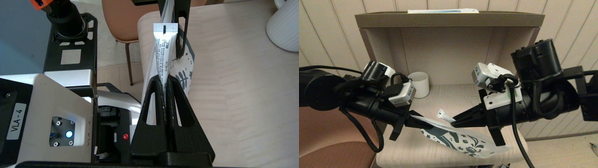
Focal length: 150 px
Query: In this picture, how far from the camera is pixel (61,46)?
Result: 489 millimetres
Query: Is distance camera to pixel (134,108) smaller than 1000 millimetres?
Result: Yes
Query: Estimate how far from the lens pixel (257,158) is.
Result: 222 millimetres
